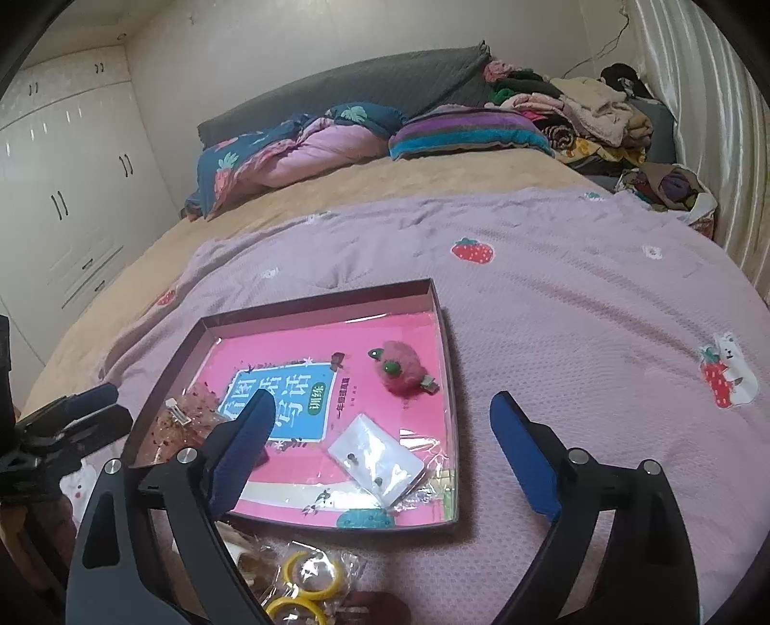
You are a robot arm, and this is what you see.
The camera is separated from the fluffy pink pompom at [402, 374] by 22.3 centimeters.
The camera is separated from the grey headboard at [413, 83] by 143.9 centimeters.
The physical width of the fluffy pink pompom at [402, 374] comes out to 3.4 centimeters.
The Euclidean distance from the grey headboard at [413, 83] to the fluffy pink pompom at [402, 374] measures 195.6 centimeters.
